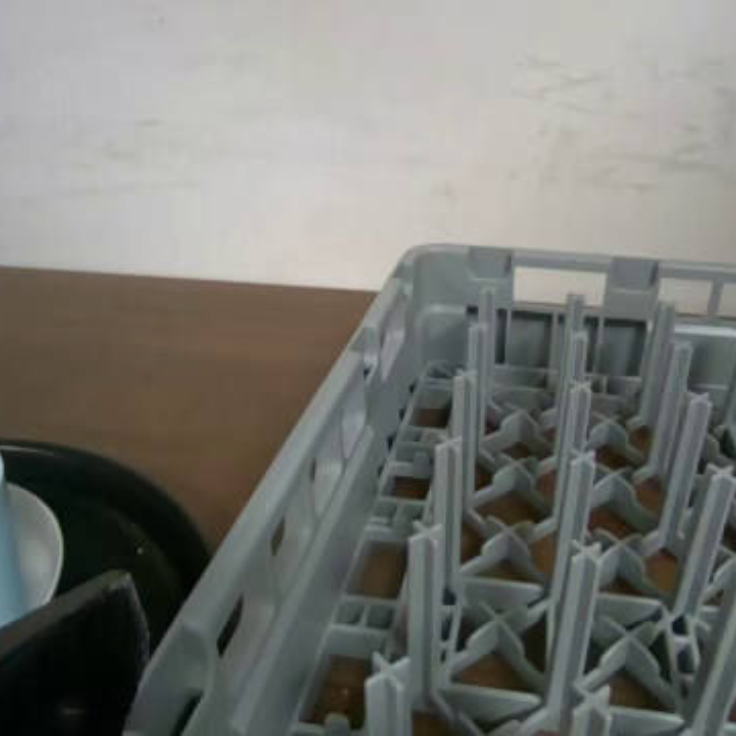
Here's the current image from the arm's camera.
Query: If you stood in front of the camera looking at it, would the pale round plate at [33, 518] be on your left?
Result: No
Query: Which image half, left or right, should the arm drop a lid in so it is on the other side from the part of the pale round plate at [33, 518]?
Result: Right
